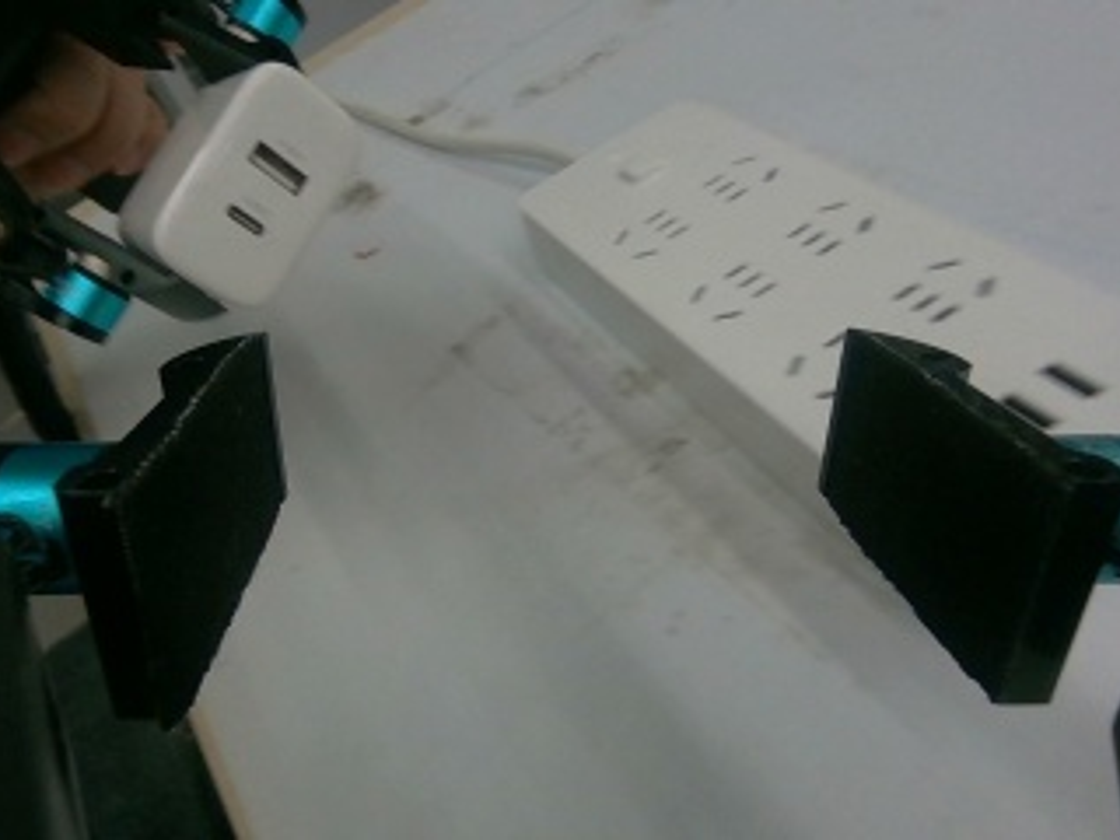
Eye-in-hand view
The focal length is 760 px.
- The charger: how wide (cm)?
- approx. 3.9cm
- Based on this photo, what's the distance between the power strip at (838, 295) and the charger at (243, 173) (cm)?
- approx. 16.4cm
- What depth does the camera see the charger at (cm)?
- approx. 16.4cm
